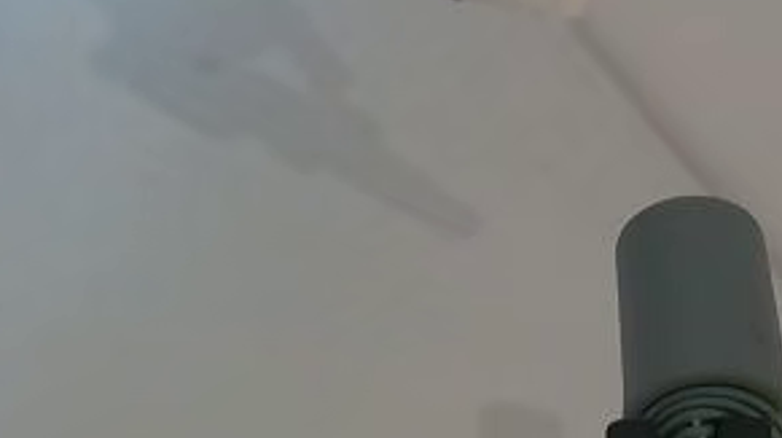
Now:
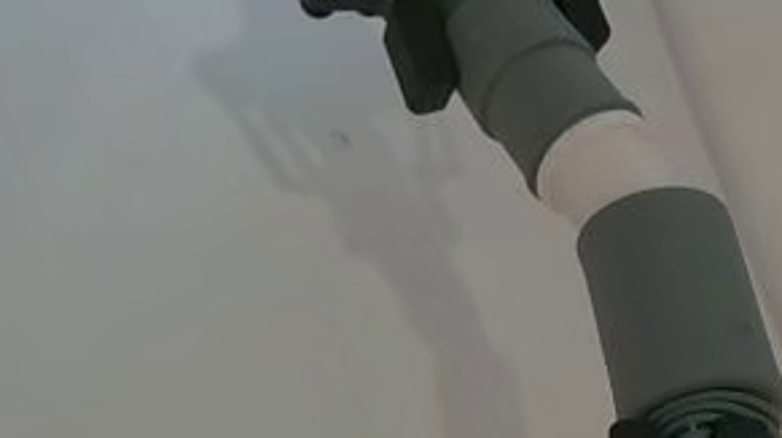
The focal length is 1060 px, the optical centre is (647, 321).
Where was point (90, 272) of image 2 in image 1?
[23, 217]
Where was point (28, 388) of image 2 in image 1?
[6, 315]
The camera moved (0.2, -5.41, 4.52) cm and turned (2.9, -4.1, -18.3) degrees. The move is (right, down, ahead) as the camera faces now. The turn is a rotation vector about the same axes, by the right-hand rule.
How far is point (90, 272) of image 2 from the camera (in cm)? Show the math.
Match in image 1: (23, 217)
Lens distortion: too large to triangulate
Depth ≈ 27.3 cm
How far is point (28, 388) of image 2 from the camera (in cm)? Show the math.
Match in image 1: (6, 315)
Lens distortion: too large to triangulate
Depth ≈ 24.9 cm
